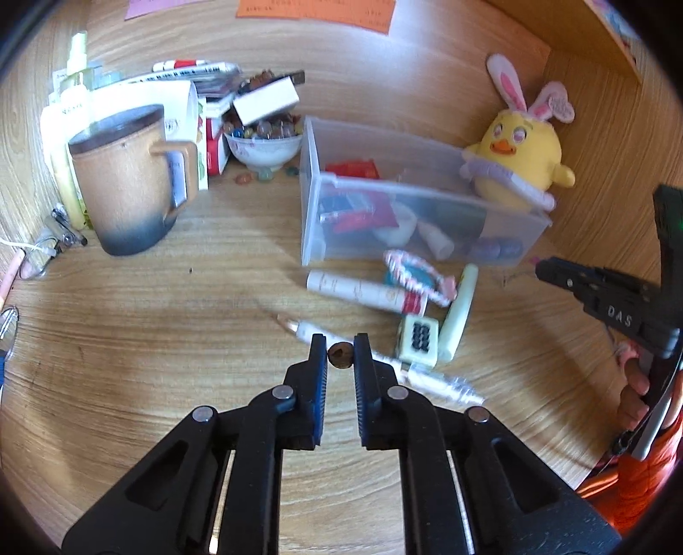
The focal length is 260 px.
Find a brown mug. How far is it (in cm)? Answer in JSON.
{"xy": [128, 179], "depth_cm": 13.3}
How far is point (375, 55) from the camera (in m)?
0.27
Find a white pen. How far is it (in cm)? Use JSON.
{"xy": [430, 384], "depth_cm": 14.4}
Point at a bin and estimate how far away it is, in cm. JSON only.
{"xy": [410, 214], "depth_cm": 18.8}
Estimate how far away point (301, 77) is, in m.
0.26
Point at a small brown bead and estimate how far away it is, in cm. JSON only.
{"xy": [340, 355], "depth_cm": 11.2}
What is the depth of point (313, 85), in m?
0.30
